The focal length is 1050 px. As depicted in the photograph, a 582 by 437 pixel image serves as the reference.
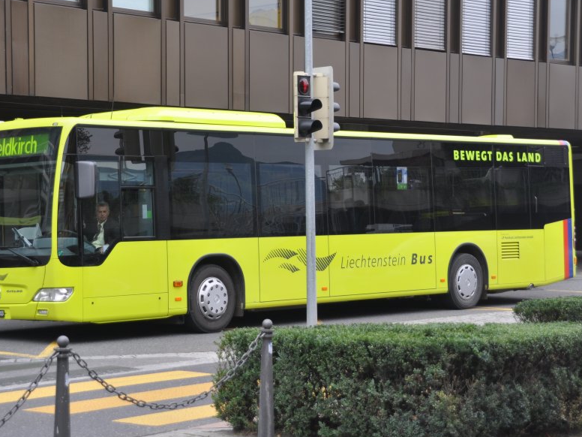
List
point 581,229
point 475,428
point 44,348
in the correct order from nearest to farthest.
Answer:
point 475,428, point 44,348, point 581,229

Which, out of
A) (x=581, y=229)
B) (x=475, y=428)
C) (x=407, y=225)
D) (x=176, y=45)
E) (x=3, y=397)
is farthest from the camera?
(x=581, y=229)

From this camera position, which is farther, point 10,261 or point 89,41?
point 89,41

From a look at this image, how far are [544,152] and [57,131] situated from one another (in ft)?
35.0

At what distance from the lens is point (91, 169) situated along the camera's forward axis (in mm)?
13286

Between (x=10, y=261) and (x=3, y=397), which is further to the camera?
(x=10, y=261)

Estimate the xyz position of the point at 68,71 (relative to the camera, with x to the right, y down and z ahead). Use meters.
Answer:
(-4.29, -2.83, 20.08)

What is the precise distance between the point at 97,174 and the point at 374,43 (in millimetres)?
13693

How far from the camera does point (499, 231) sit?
64.8 feet

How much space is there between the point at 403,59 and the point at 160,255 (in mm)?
13885

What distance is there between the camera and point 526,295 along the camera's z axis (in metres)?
22.8

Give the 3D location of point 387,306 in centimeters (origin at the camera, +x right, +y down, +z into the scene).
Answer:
(188, 172, 2046)

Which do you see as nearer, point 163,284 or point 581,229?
point 163,284

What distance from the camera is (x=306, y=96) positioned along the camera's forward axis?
1302 centimetres

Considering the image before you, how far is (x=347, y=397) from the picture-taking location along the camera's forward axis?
7060mm

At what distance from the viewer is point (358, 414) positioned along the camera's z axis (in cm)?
698

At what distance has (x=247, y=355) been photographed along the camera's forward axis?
720 cm

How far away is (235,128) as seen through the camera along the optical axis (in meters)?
15.7

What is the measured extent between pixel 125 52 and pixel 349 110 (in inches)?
258

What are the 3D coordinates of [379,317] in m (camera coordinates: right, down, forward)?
(1.52, 1.71, 18.15)

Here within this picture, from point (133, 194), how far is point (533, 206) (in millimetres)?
9151

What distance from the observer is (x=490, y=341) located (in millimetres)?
6994

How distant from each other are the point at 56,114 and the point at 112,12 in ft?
14.3
